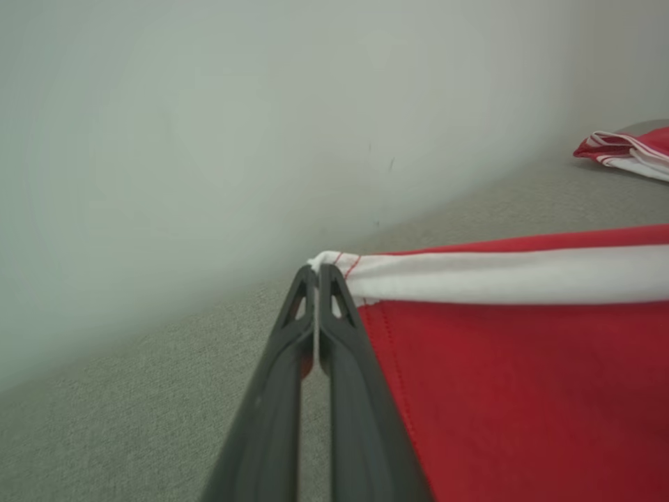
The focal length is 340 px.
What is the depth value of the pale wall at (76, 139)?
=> It's roughly 296 millimetres from the lens.
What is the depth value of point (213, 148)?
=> It's roughly 361 millimetres from the lens.
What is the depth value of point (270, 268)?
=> It's roughly 455 millimetres from the lens.
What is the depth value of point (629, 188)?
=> It's roughly 366 millimetres from the lens.
